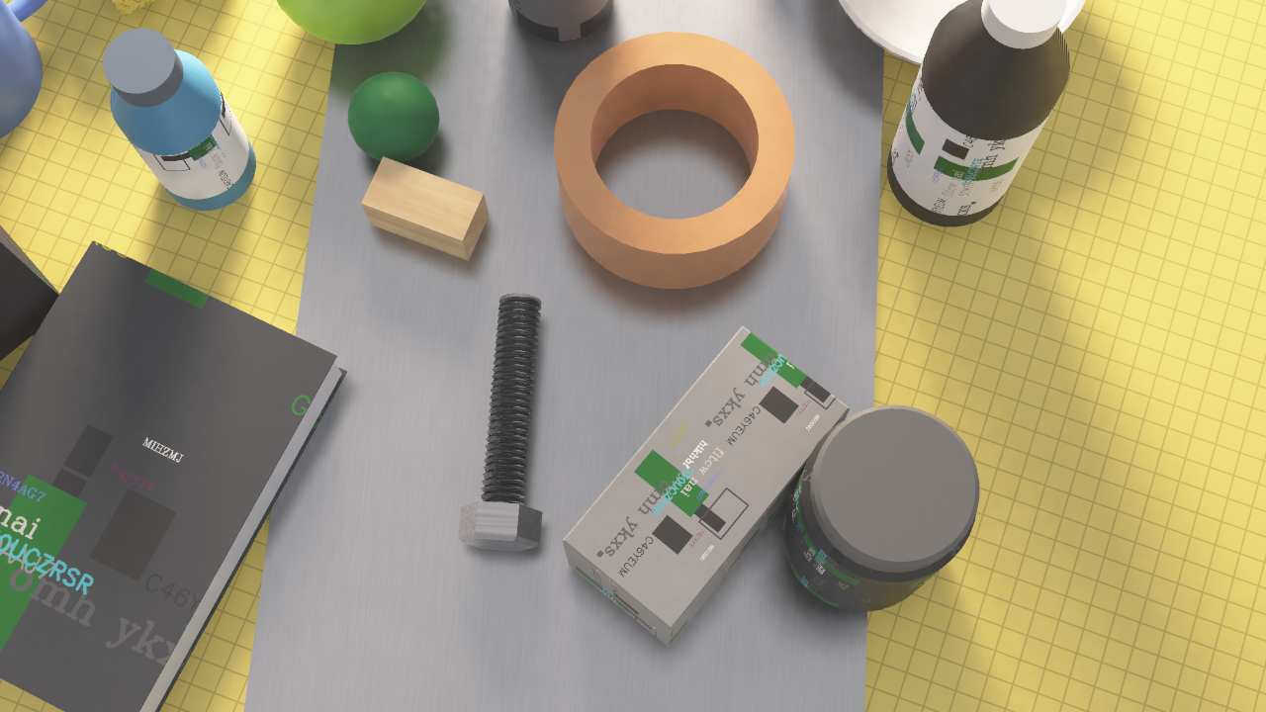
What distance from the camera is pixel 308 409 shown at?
0.71 meters

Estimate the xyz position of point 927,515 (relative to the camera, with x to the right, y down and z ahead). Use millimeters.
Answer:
(111, 60, 603)

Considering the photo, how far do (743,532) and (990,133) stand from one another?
0.19m

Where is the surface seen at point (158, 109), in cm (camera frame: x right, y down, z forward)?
(-20.1, -10.4, 67.6)

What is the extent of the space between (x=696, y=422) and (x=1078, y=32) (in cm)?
29.6

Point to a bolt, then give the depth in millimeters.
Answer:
(507, 436), 705 millimeters

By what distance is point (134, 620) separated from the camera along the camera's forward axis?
68.2cm

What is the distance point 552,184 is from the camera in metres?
0.77

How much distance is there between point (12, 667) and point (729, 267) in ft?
1.18

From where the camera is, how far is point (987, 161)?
0.68 m

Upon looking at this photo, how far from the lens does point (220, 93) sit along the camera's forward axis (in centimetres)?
70.8

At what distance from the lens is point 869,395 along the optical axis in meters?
0.73

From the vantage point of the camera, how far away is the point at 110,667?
2.218 ft

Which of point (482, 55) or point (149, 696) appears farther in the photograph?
point (482, 55)

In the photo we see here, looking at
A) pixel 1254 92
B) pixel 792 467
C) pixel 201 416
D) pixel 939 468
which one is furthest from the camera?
pixel 1254 92

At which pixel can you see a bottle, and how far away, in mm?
[178,121], 684 mm

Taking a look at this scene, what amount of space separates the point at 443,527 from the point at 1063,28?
36.9cm

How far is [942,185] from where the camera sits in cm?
71.7

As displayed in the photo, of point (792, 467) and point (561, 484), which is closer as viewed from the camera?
point (792, 467)
